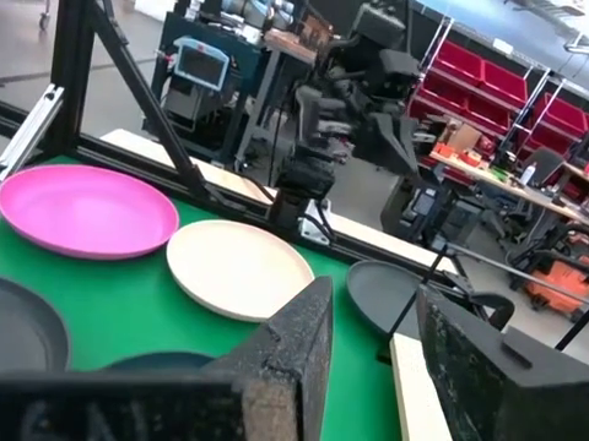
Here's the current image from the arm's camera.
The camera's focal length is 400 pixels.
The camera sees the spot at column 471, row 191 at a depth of 119.2 in.
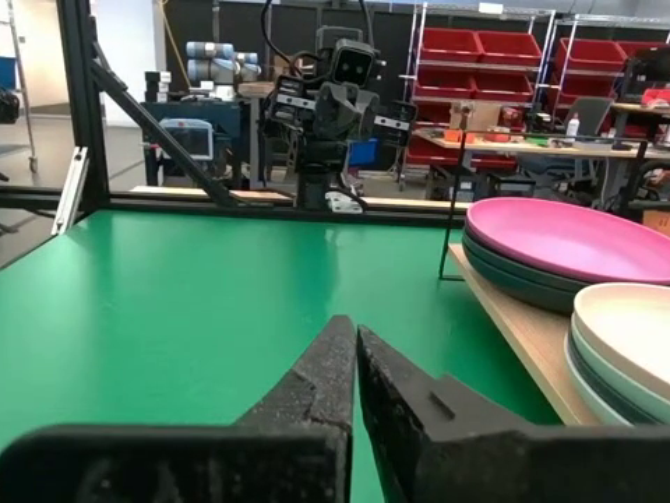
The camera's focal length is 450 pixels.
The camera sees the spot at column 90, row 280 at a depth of 18.7 in.
